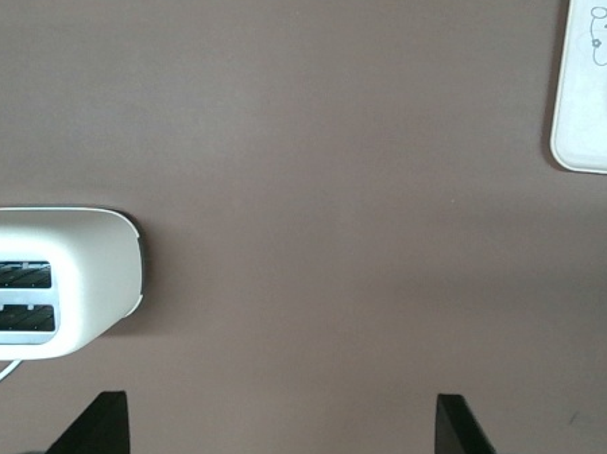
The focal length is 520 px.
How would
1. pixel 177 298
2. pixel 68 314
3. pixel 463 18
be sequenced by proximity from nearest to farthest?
pixel 68 314 < pixel 463 18 < pixel 177 298

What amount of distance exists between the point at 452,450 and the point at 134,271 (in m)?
0.53

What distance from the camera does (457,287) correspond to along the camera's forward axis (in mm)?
627

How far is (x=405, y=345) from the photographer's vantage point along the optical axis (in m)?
0.64

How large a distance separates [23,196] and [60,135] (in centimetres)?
8.7

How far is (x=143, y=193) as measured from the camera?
0.63m

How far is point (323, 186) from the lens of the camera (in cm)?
61.7

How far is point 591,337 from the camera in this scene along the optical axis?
62.8 centimetres

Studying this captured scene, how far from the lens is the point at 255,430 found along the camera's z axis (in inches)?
26.01

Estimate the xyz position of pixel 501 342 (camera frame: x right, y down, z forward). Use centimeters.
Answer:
(24.2, 14.2, 63.3)

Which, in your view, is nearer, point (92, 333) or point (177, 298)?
point (92, 333)

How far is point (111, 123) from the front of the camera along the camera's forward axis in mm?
618

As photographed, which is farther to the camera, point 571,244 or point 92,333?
point 571,244

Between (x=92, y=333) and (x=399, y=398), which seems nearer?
(x=92, y=333)

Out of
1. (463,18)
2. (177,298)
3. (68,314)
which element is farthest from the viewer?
(177,298)

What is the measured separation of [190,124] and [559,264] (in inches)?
18.44

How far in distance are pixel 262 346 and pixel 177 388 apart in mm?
122

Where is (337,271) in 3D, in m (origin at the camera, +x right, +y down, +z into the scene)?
(0.042, 0.054, 0.630)

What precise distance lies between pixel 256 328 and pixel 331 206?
0.573ft

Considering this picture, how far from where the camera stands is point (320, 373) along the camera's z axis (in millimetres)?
648

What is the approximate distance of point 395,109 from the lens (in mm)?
603

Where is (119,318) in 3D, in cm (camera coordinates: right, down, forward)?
(-20.8, 10.4, 59.3)

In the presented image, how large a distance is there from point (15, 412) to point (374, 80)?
2.008ft
